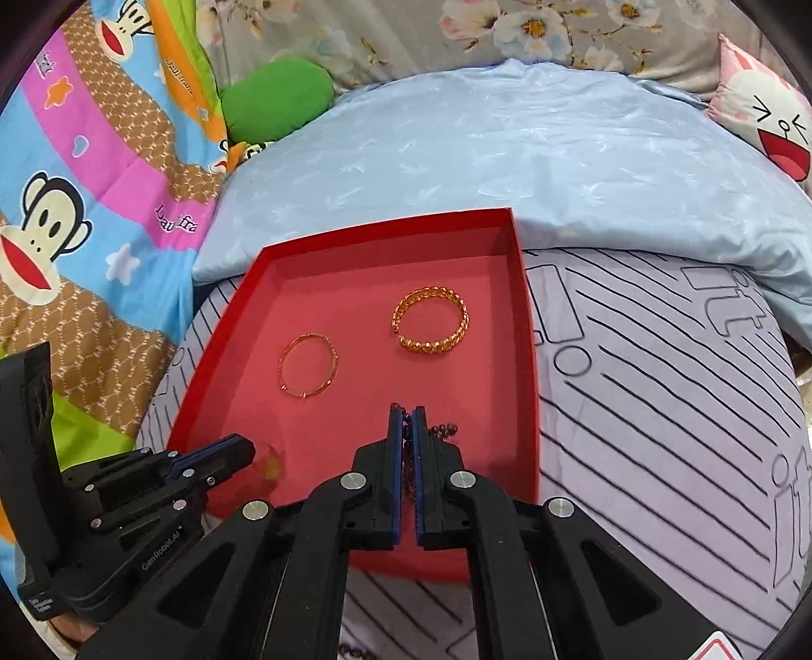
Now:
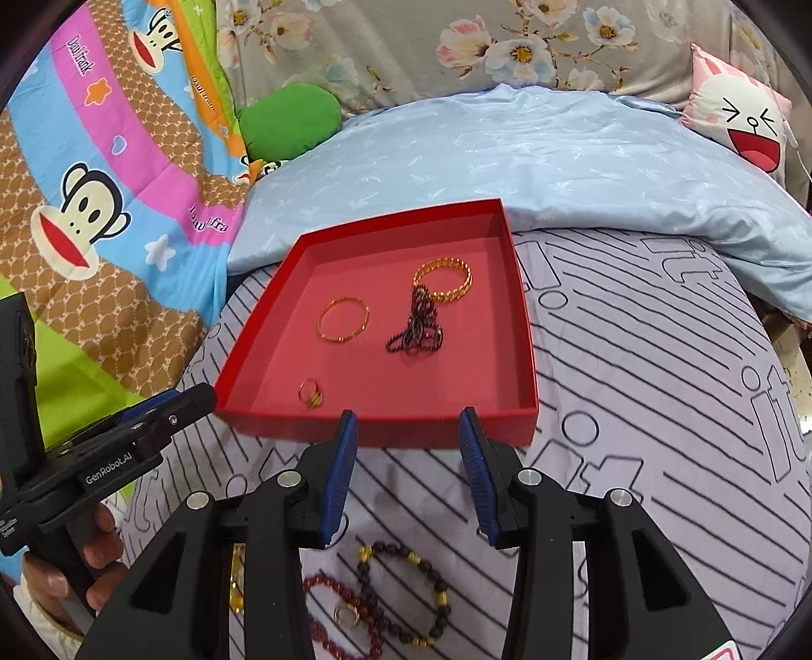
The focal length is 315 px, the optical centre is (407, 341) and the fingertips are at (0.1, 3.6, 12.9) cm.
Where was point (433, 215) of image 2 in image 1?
[425, 225]
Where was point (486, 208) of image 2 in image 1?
[492, 220]
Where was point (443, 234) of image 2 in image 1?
[436, 249]
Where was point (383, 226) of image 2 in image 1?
[363, 238]
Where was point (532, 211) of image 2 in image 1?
[552, 226]
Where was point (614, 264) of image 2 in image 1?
[650, 306]
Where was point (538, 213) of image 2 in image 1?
[559, 230]
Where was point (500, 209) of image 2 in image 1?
[510, 221]
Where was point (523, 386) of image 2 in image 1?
[524, 492]
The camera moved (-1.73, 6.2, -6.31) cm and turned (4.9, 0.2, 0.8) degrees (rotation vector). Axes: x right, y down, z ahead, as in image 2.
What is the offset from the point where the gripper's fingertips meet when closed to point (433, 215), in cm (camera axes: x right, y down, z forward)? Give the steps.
Match in image 1: (425, 225)
Lens distortion: too large to triangulate
Depth by eye ≈ 31.5 cm
Right of the camera ≈ 2.7 cm
Down from the camera ≈ -13.5 cm
From the fingertips = (right, down, depth) - fingertips = (2.7, -13.5, 31.5) - (0.1, 3.6, 12.9) = (2.6, -17.1, 18.6) cm
Would closing now pinch that exact spot? no
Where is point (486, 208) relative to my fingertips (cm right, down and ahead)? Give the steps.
Match in image 1: (492, 220)
Lens distortion: too large to triangulate
Depth by eye ≈ 29.9 cm
Right of the camera ≈ 8.2 cm
Down from the camera ≈ -13.8 cm
From the fingertips = (right, down, depth) - fingertips = (8.2, -13.8, 29.9) - (0.1, 3.6, 12.9) = (8.1, -17.4, 17.0) cm
Would closing now pinch that exact spot? no
